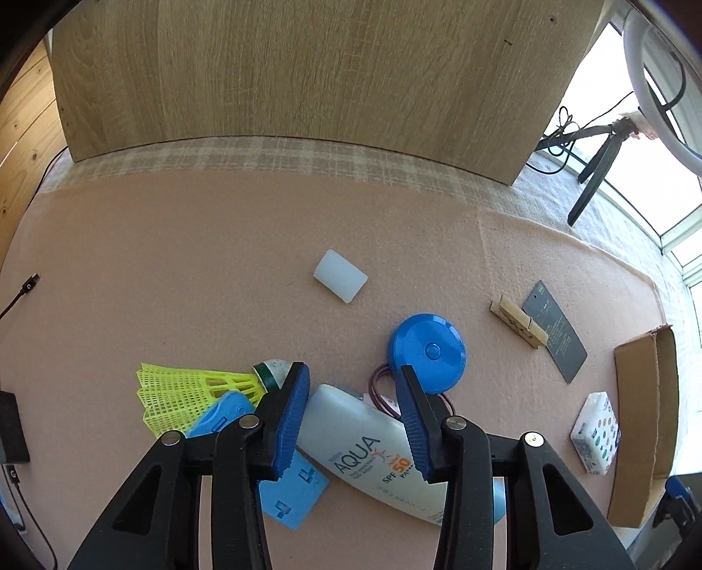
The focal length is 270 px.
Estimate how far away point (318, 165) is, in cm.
20.9
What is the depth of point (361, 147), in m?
0.227
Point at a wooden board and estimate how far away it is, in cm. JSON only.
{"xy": [461, 83], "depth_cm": 16.4}
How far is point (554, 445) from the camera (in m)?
0.156
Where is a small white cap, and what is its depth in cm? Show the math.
Location: (334, 272)
Opposite edges: (320, 261), (358, 290)
Size in pixels = √((358 - 320)² + (290 - 261)²) = 48 px
Actual size ≈ 2.9 cm
Distance from the camera = focal length · actual size / size in pixels = 270 · 2.9 / 48 = 16.3 cm
